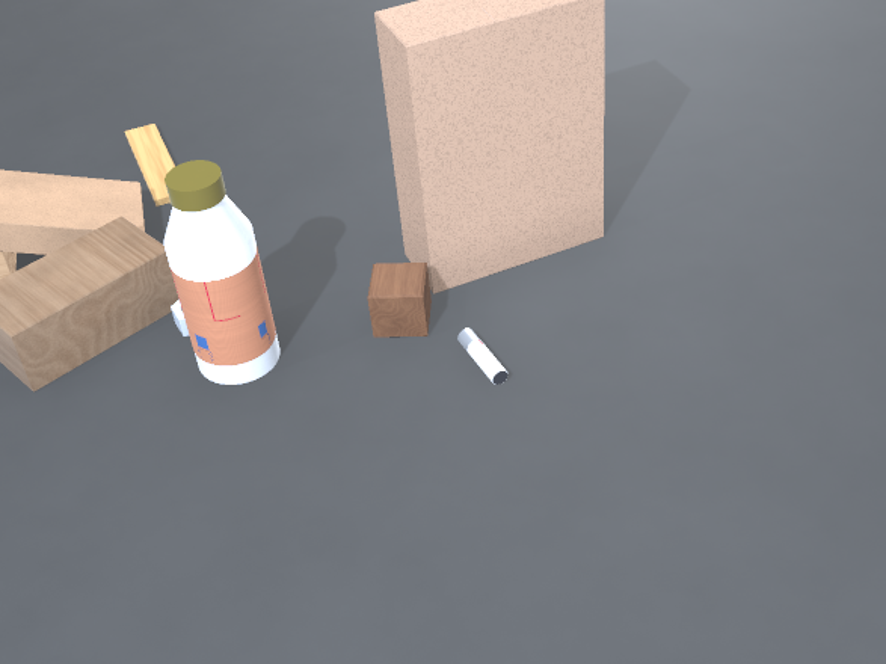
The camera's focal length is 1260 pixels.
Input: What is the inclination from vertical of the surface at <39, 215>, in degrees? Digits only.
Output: 71
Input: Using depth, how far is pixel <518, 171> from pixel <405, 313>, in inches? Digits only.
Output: 4.3
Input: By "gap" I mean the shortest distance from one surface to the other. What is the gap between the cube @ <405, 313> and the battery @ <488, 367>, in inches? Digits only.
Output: 0.8
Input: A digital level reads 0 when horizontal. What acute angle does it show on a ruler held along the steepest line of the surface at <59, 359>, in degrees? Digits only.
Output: 90
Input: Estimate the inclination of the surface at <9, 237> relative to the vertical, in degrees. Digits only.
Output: 0
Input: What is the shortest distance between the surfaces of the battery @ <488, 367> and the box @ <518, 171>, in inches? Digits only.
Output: 1.9
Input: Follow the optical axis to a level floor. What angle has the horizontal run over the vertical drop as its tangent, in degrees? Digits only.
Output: 50
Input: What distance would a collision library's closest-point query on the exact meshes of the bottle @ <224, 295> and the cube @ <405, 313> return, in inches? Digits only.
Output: 2.2
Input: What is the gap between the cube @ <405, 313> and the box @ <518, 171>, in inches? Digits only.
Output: 0.3
